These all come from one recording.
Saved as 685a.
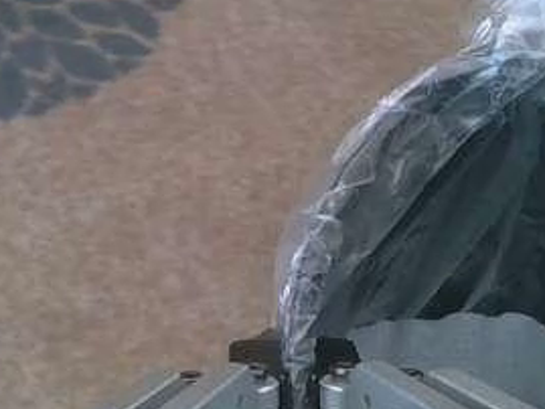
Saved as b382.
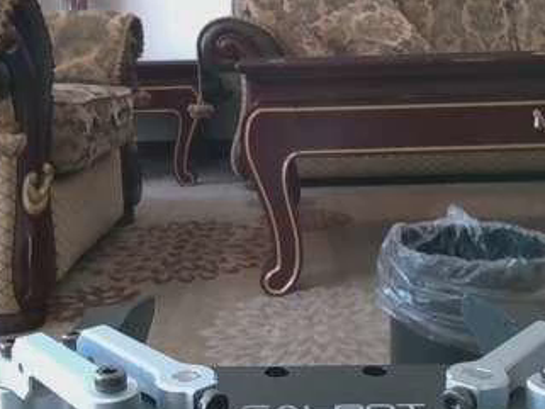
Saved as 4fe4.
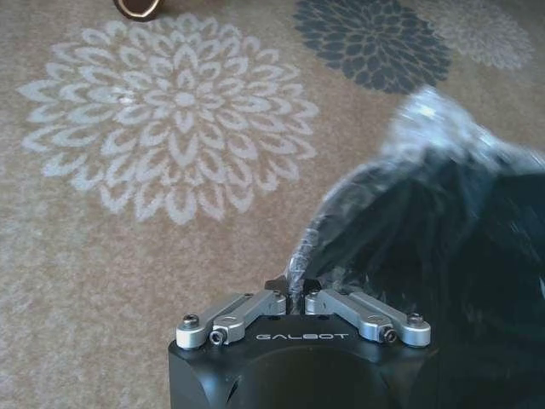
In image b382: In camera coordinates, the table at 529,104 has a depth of 1384 millimetres.
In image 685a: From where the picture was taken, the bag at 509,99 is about 210 millimetres away.
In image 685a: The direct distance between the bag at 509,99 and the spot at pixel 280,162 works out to 411 millimetres.
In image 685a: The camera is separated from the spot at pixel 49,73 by 642 millimetres.
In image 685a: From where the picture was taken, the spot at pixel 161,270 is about 558 millimetres away.
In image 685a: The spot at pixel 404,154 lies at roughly 203 millimetres from the camera.
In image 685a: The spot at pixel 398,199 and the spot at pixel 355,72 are 488 millimetres apart.
